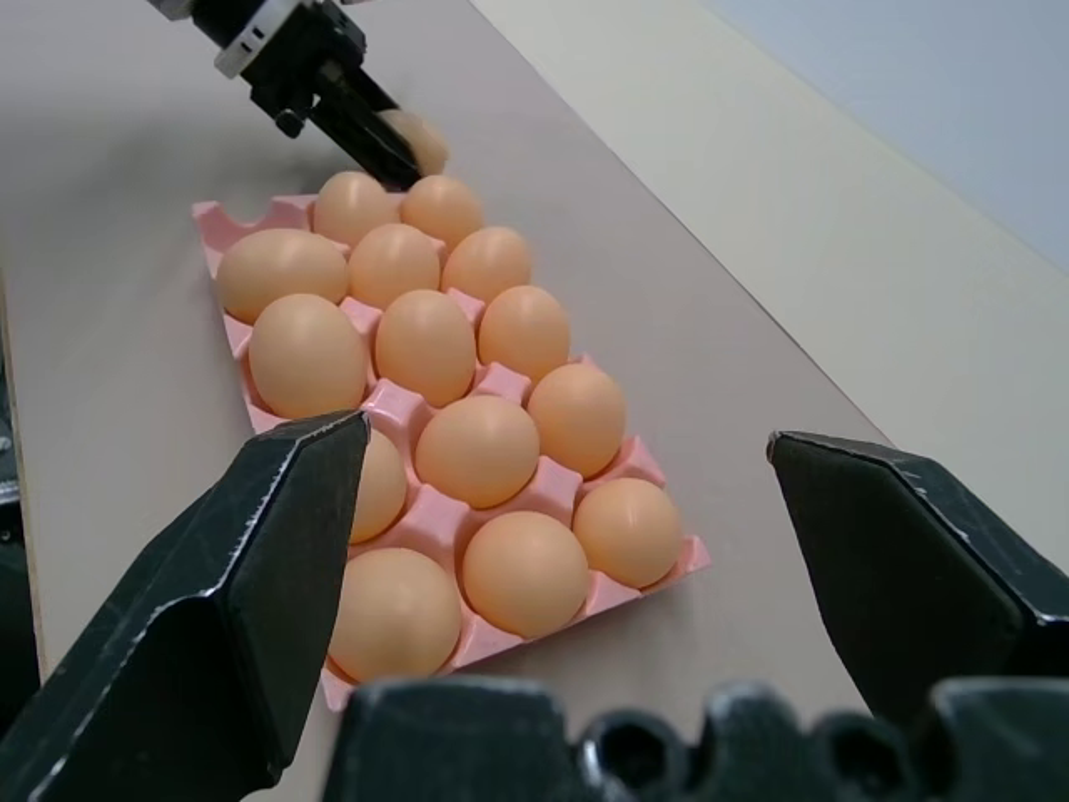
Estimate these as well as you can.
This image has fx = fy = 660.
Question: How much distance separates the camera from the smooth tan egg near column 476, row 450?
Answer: 223 millimetres

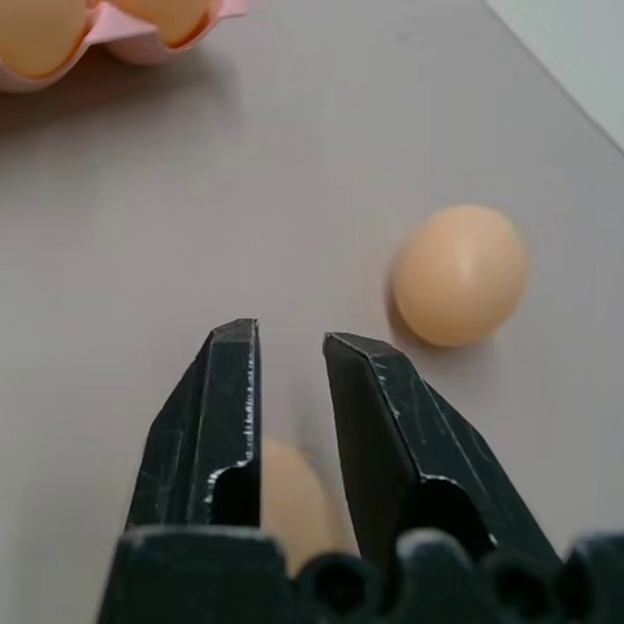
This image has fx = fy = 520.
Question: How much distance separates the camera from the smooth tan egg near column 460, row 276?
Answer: 146 millimetres

